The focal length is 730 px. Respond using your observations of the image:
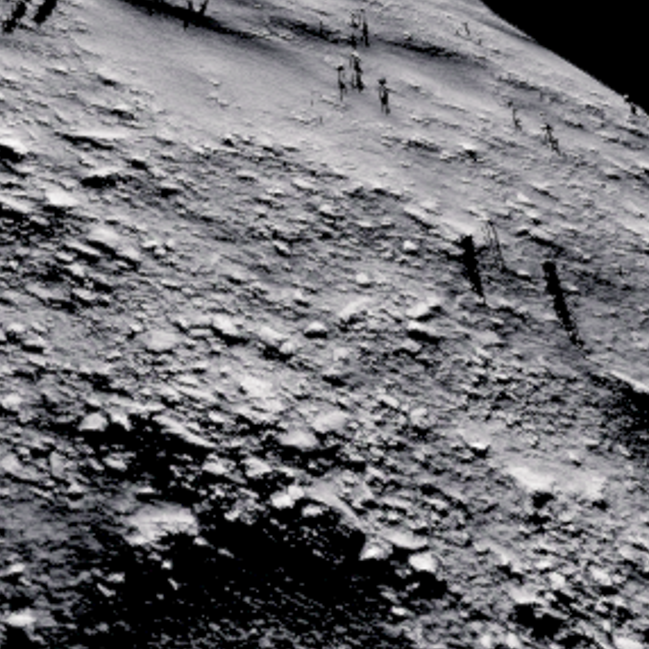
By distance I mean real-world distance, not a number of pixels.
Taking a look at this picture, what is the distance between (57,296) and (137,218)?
0.41m

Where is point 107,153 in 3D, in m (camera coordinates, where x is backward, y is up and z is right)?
(-2.07, 0.52, -0.65)

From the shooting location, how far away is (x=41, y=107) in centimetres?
215

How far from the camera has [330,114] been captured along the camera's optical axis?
3.03 m

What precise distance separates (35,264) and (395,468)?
0.88 m

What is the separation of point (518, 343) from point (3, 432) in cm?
141

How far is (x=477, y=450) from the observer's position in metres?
1.72

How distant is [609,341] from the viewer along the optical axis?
2.36 meters

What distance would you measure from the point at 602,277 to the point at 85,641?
2176 millimetres

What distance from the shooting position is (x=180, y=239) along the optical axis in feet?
6.11

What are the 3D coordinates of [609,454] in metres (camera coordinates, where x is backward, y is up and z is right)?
(-1.91, -0.28, 0.65)

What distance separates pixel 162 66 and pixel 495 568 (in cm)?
221

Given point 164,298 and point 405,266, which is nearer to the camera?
point 164,298

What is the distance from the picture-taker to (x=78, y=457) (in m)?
1.26

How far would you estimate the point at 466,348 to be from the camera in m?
2.01

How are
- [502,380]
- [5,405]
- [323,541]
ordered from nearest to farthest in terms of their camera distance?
1. [5,405]
2. [323,541]
3. [502,380]

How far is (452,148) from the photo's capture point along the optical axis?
320 centimetres

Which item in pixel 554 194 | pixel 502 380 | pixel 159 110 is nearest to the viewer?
pixel 502 380

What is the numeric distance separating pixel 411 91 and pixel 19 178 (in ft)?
8.08

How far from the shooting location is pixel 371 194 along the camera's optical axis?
252 centimetres

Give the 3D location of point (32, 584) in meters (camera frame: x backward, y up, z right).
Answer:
(-1.08, -0.37, -0.42)

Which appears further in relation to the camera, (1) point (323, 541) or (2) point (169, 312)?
(2) point (169, 312)

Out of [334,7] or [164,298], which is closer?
[164,298]
